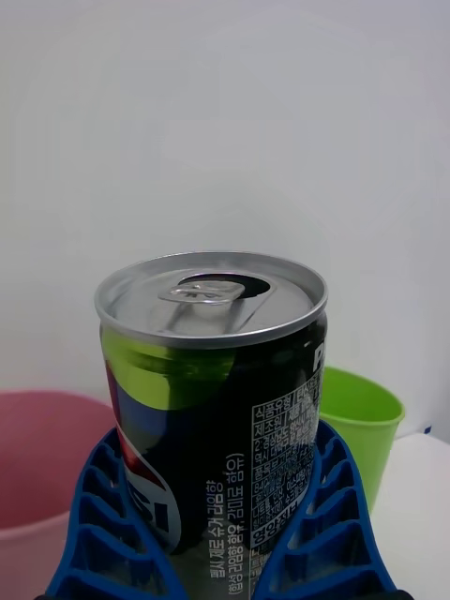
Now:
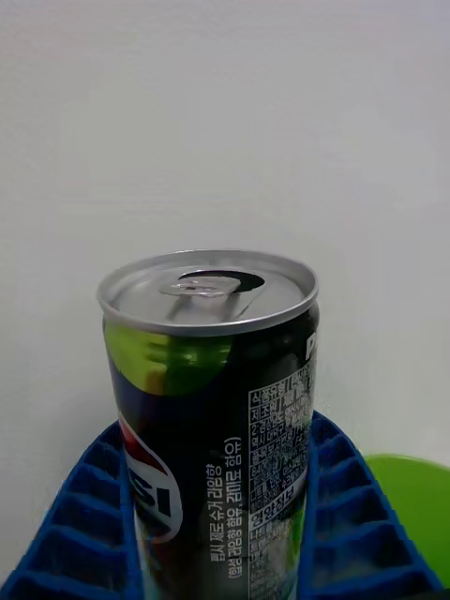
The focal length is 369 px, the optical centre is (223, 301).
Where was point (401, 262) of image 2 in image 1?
[332, 238]
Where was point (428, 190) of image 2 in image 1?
[350, 199]
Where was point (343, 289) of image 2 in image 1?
[295, 248]
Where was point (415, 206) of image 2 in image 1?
[341, 206]
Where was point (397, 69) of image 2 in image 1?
[332, 130]
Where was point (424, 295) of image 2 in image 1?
[347, 263]
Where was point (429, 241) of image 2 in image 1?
[350, 229]
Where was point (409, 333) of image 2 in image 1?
[337, 286]
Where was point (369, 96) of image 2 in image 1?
[316, 142]
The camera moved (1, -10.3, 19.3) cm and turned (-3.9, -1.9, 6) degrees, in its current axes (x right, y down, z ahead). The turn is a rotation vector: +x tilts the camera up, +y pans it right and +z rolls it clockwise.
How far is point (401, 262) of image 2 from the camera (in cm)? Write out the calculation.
Same point in image 1: (332, 238)
Lens distortion: small
Corrected for the turn = (332, 238) rotated by (3.9, 1.9, -6) degrees = (338, 199)
Parallax in x = 338 − 401 = -63 px
Pixels from centre = 338 − 223 = 115 px
Depth = (focal length × move right − pixels from centre × move ahead) / parallax = (369 × 1 − 115 × 19.3) / (-63) = (369 − 2219.5) / (-63) = -1850.5 / (-63) = 29.4 cm
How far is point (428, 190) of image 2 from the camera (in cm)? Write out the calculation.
Same point in image 1: (350, 199)
Lens distortion: small
Corrected for the turn = (350, 199) rotated by (3.9, 1.9, -6) degrees = (354, 156)
Parallax in x = 354 − 428 = -74 px
Pixels from centre = 354 − 223 = 131 px
Depth = (focal length × move right − pixels from centre × move ahead) / parallax = (369 × 1 − 131 × 19.3) / (-74) = (369 − 2528.3) / (-74) = -2159.3 / (-74) = 29.2 cm
